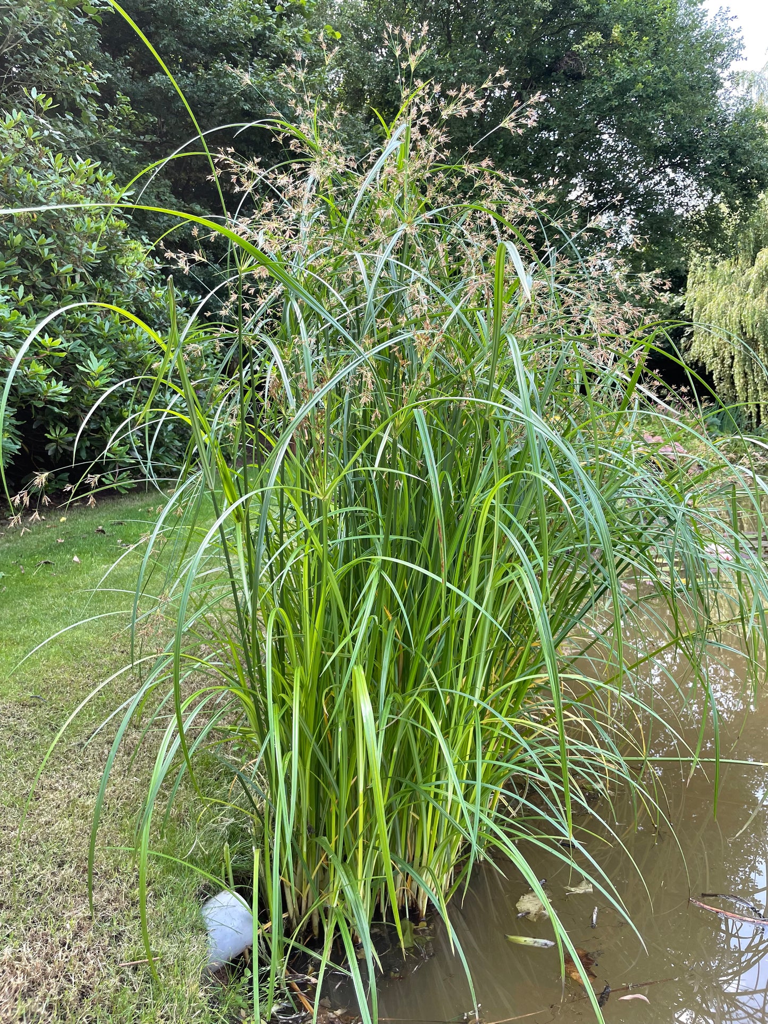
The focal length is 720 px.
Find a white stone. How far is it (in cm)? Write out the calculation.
Position in the image: (226, 928)
Edge pixels: (219, 967), (229, 892)
Apparent size = √((229 - 219)² + (967 - 892)²) = 76 px
Physical size ≈ 12.5 cm
Depth = focal length · physical size / apparent size = 720 · 12.5 / 76 = 118.4 cm
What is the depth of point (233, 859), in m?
1.329
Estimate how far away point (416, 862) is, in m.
1.250
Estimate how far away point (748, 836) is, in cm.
157.2
